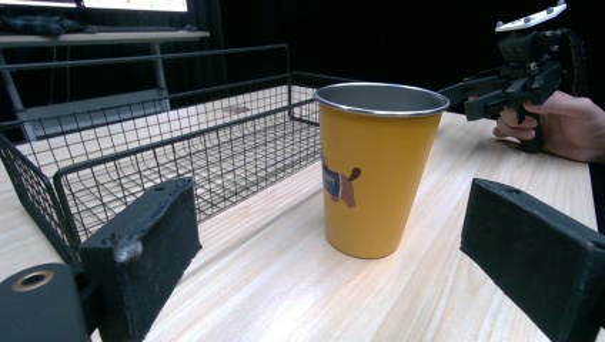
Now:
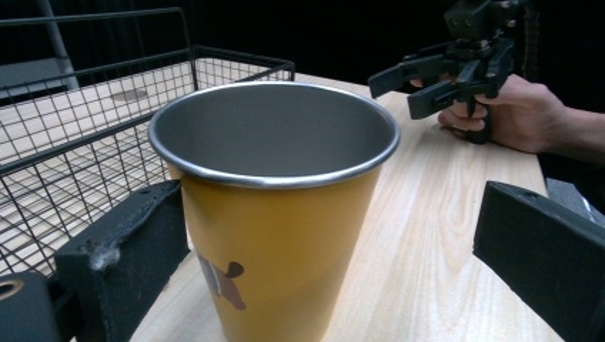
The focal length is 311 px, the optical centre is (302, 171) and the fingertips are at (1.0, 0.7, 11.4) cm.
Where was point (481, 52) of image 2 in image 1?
[530, 71]
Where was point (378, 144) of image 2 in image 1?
[434, 105]
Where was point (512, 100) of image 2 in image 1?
[559, 110]
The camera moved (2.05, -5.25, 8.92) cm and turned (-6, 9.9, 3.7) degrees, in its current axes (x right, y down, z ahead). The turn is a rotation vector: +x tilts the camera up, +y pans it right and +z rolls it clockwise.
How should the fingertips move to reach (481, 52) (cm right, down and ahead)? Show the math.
Match in image 1: (530, 71)
Lens distortion: small
Without the rotation = (530, 71) rotated by (6, -9.9, -3.7) degrees = (456, 34)
Disparity in x = 456 - 481 = -25 px
Pixels from centre = 456 - 302 = 154 px
Depth = (focal length * move right - pixels from centre * move ahead) / disparity = (311 * 2.05 - 154 * 8.92) / (-25) = (637.55 - 1373.68) / (-25) = -736.13 / (-25) = 29.4 cm
Right of the camera ~ 17.1 cm
Down from the camera ~ -11.4 cm
Offset = (right, down, depth) - fingertips = (17.1, -11.4, 29.4) - (1.0, 0.7, 11.4) = (16.1, -12.1, 18.0) cm
Between the fingers? no
